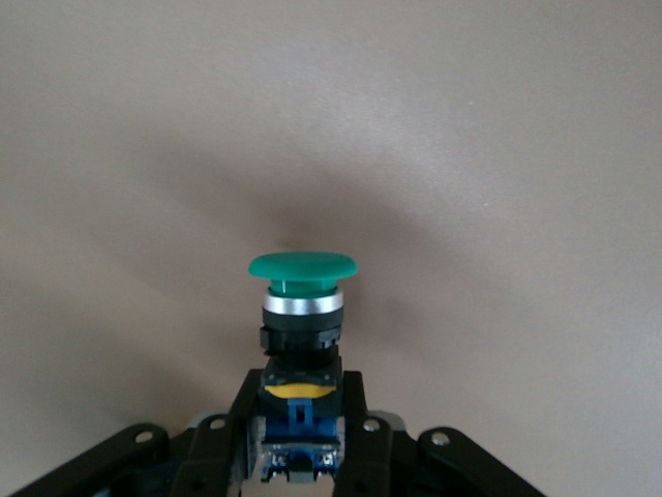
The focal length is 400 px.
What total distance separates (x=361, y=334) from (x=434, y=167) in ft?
0.333

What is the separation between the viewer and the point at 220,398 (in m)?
0.242

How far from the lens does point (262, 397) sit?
134 mm

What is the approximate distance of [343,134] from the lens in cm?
20.7

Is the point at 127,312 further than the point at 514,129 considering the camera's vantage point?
Yes

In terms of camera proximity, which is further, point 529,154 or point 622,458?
point 622,458

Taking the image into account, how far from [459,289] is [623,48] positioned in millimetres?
143

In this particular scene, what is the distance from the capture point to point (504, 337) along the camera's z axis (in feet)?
0.751

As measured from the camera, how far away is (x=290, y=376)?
0.430ft

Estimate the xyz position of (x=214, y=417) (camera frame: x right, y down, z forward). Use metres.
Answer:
(-0.036, 0.051, 0.121)

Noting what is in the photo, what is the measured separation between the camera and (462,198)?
0.697 ft

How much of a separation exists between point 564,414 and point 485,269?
10.6cm

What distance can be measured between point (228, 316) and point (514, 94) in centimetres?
19.4

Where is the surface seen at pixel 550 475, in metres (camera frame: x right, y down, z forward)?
(0.136, 0.141, 0.249)

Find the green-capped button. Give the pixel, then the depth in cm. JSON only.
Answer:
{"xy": [302, 300], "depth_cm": 13.3}

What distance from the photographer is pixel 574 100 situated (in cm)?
20.0

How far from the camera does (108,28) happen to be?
0.198 metres

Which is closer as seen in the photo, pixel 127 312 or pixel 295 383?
pixel 295 383
